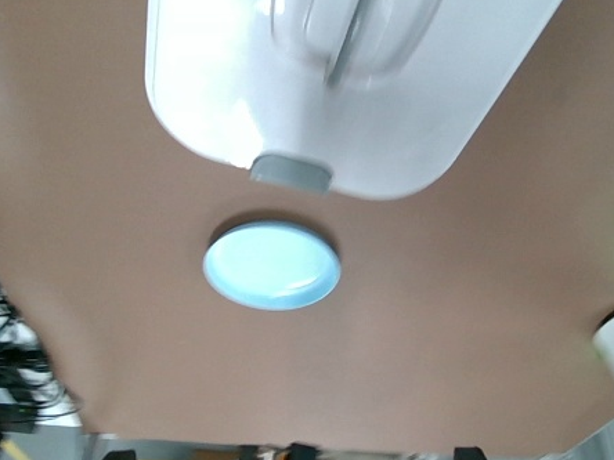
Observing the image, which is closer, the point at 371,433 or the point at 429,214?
the point at 429,214

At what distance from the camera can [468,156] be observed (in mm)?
611

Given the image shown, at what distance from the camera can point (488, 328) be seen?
2.867 ft

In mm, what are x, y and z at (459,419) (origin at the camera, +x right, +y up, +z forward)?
(340, -421, 1151)

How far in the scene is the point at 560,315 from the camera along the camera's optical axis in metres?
0.838

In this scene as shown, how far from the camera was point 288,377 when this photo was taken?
103.3cm

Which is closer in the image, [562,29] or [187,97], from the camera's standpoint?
[187,97]

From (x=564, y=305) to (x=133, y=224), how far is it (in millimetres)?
656

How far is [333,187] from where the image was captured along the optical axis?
0.448 meters

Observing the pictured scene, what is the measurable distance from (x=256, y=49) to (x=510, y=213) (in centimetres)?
44.1

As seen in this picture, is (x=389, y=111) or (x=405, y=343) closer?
(x=389, y=111)

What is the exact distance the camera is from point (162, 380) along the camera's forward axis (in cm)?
106.3

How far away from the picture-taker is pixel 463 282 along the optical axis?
2.570 feet

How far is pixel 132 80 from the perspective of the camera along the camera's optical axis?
560mm

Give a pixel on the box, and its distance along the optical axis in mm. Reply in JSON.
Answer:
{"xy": [343, 54], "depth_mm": 360}

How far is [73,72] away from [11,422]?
0.924m

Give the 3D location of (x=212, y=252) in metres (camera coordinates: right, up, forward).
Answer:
(-0.129, -0.031, 0.742)

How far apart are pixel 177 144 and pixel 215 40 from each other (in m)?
0.277
